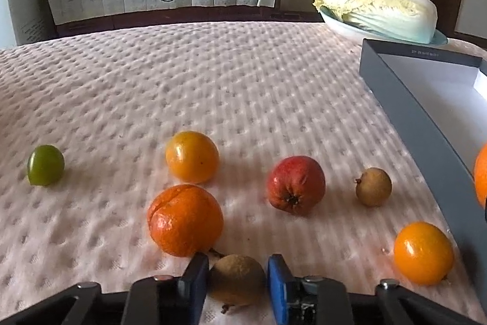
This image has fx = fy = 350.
Suppose the small brown fruit seen at (374, 187) is moved to where the brown kiwi-like fruit seen at (235, 277) now sits. Which way does it go in the image, right or left?

left

Would it be false to say the brown kiwi-like fruit seen at (235, 277) is to the left of the green fruit seen at (45, 168) from the camera's view?

yes

Imagine a barrier running down the right edge of the frame. Which would be nearer to it sideways, the red apple or the small brown fruit seen at (374, 187)?

the small brown fruit

Suppose the red apple stays put and the green fruit seen at (45, 168) gets nudged away from it. Seen from the camera, does the green fruit seen at (45, 168) slide right or left?

left

